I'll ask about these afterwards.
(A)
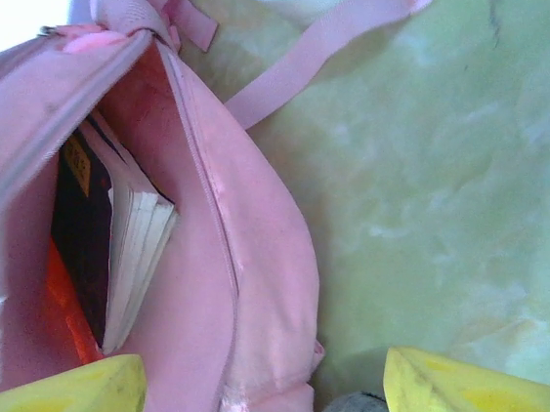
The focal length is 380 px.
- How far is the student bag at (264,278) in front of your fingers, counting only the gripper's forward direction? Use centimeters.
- 9.0 centimeters
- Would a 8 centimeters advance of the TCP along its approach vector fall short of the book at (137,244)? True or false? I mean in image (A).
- true
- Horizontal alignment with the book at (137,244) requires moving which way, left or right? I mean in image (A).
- left
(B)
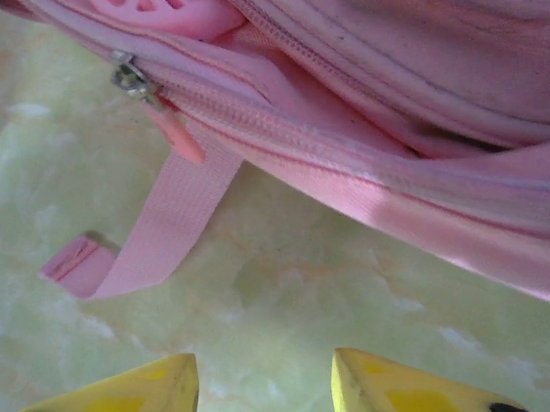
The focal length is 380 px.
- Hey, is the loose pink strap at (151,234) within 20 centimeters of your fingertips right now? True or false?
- true
